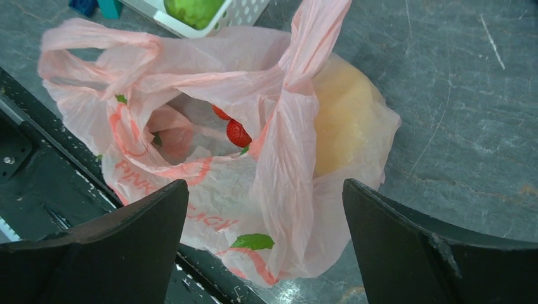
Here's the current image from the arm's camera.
How far must I push the gripper forward so the fingertips line up with the white basket at <240, 12>, in cm?
=> 23.1 centimetres.
How far must I push the gripper forward so the fingertips line up with the red strawberry at <240, 139>, in cm?
=> 11.2 centimetres.
How far must I push the gripper forward so the fingertips line up with the bag at <135, 98>, in cm?
=> 13.2 centimetres.
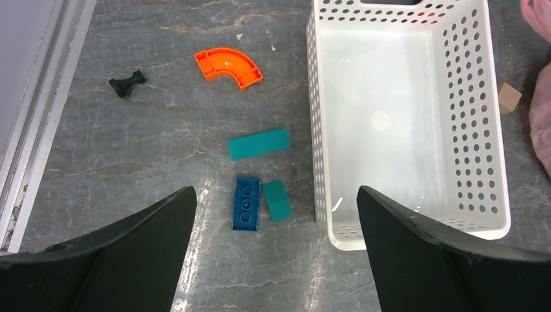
How far must I push the gripper forward so the fingertips line up with the white basket at <404, 110>, in cm?
=> 21.7 centimetres.
How far must I push the gripper forward so the fingertips line up with the orange curved block at <221, 61>, in cm?
=> 23.9 centimetres.
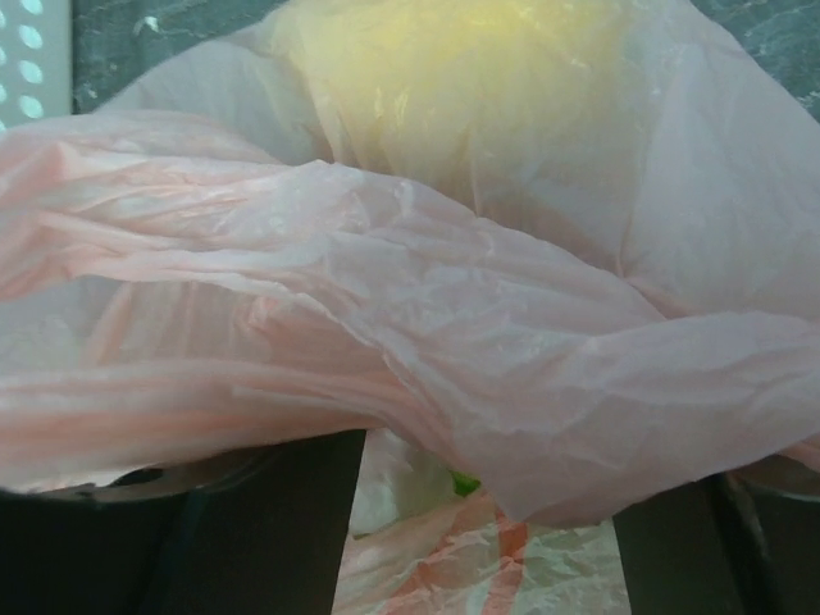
How far must I push the gripper forward so the fingertips line up with the white basket at <7, 35>, in cm?
=> 14.2 centimetres.
